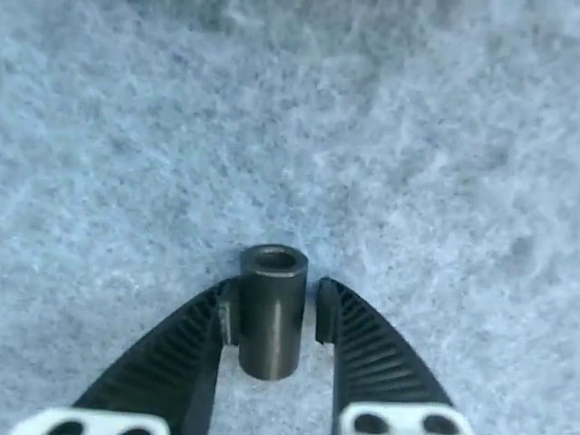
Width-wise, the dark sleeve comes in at two centimetres.
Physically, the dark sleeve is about four centimetres in length.
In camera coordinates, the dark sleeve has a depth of eleven centimetres.
